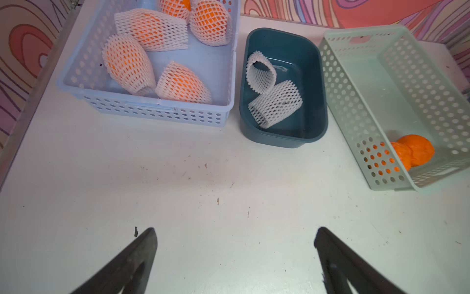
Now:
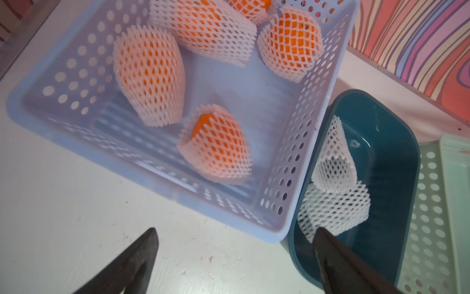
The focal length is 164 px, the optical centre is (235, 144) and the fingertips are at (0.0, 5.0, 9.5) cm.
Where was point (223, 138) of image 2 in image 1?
[179, 73]
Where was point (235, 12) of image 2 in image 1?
[169, 16]
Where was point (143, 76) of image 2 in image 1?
[123, 59]
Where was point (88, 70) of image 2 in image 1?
[91, 70]
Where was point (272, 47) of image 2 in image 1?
[198, 26]
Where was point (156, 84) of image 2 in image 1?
[132, 62]
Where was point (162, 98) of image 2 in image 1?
[138, 69]
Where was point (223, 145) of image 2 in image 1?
[180, 77]
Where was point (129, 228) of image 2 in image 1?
[143, 162]
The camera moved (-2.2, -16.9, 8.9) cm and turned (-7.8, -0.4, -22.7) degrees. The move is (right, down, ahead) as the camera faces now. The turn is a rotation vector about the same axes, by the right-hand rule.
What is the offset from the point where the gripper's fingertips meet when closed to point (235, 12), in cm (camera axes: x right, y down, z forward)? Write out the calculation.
Same point in image 1: (169, 16)
Lens distortion: small, but non-square pixels can throw off triangulation
Depth by eye ~ 21.6 cm
Right of the camera ~ -0.1 cm
Down from the camera ~ -16.3 cm
Offset = (right, down, depth) - fingertips = (-0.1, -16.3, 21.6) - (0.0, 5.0, 9.5) = (-0.1, -21.3, 12.1) cm
Between the fingers? no
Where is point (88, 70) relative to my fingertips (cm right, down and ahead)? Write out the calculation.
Same point in image 1: (91, 70)
Lens distortion: small
Corrected for the turn = (91, 70) rotated by (7.8, 0.4, 22.7) degrees = (127, -14)
Shift in y = -14 - 70 = -84 px
Pixels from centre = -14 - 144 = -158 px
Depth = (focal length * move down - pixels from centre * move ahead) / shift = (164 * (-16.9) - (-158) * 8.9) / (-84) = (-2771.6 - (-1406.2)) / (-84) = -1365.4 / (-84) = 16.3 cm
Right of the camera ~ -14.7 cm
Down from the camera ~ -6.8 cm
Offset = (right, down, depth) - fingertips = (-14.7, -6.8, 16.3) - (0.0, 5.0, 9.5) = (-14.7, -11.8, 6.8) cm
Between the fingers? no
